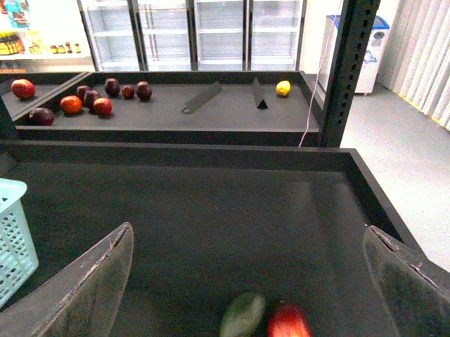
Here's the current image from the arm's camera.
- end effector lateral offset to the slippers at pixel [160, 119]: Not in the image.
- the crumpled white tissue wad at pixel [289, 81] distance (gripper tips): Not found.
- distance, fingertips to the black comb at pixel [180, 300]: Not in this picture.
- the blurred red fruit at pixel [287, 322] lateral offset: 0.086 meters to the right.
